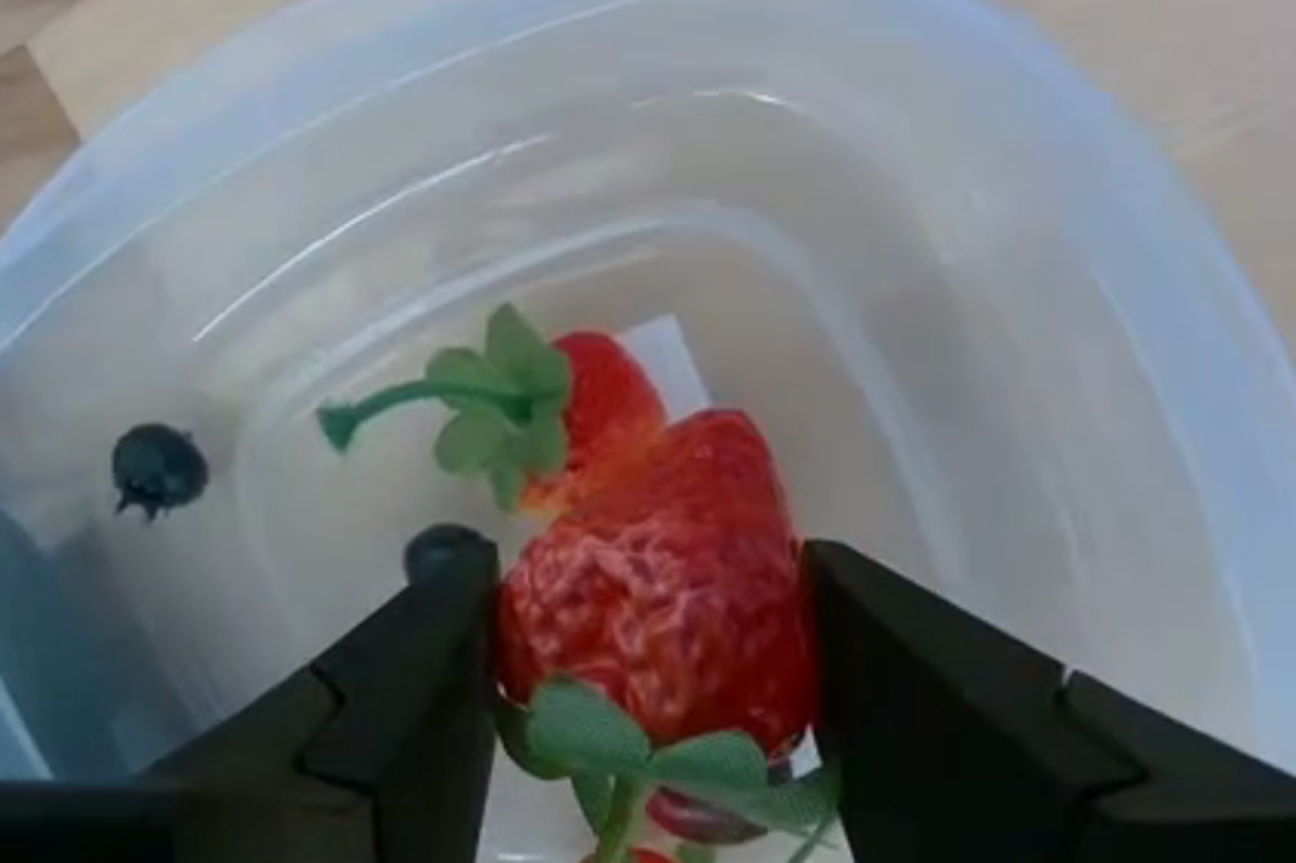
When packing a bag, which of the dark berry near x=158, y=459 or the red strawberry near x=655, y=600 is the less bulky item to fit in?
the dark berry
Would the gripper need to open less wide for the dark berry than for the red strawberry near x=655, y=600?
yes
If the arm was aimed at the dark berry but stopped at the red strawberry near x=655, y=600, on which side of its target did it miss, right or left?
right
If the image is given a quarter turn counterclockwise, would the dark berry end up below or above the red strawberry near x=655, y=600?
below
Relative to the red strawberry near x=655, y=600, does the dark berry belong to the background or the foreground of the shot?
the background
